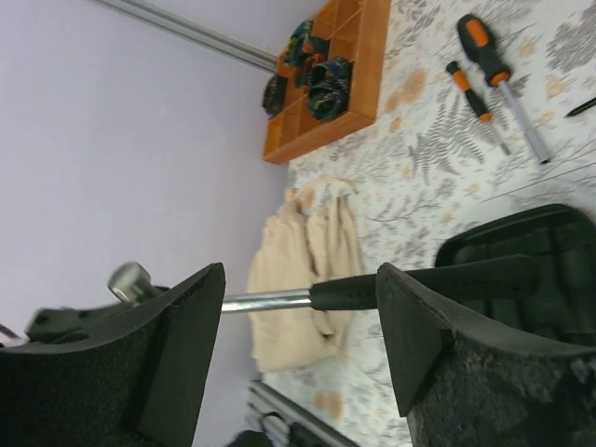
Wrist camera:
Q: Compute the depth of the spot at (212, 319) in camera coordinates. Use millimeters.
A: 131 mm, roughly.
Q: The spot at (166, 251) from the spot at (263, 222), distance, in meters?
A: Just about 0.218 m.
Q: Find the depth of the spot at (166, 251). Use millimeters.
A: The camera is 721 mm from the spot at (166, 251).
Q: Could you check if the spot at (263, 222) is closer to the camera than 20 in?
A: No.
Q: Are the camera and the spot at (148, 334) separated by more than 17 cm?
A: No.
